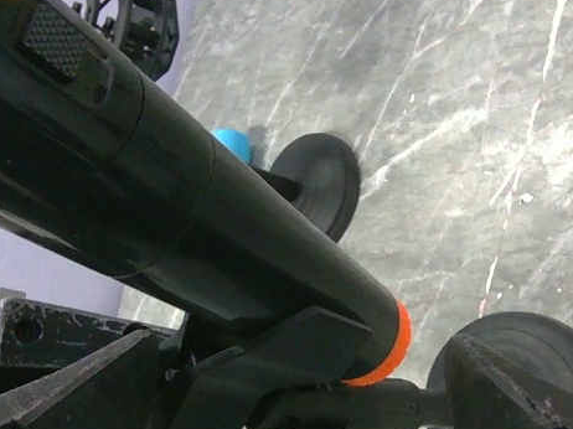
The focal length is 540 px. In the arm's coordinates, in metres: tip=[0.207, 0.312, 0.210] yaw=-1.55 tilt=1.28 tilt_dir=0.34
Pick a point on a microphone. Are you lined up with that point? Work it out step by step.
Microphone: pixel (161, 192)
Where the gripper would land if lowered straight down: (304, 344)
Gap right in the picture ≈ 0.017 m (measured in the arm's xy plane; from this camera angle, the point appears left of the landing spot)
Gap up in the picture ≈ 0.023 m
Picture right, in the arm's axes = (cos(yaw), sin(yaw)) = (cos(-1.55), sin(-1.55)) = (0.021, -1.000)
Picture up, in the arm's axes = (-sin(yaw), cos(yaw)) = (1.000, 0.021)
Move = gap right × picture right + gap up × picture up = 0.017 × (0.021, -1.000) + 0.023 × (1.000, 0.021) = (0.023, -0.017) m
Goal = tip + move = (0.207, 0.312) + (0.023, -0.017) = (0.230, 0.295) m
Length of the move = √(0.023² + (-0.017)²) = 0.029 m
Lined up (within 0.02 m)? 0.029 ≥ 0.02, so no
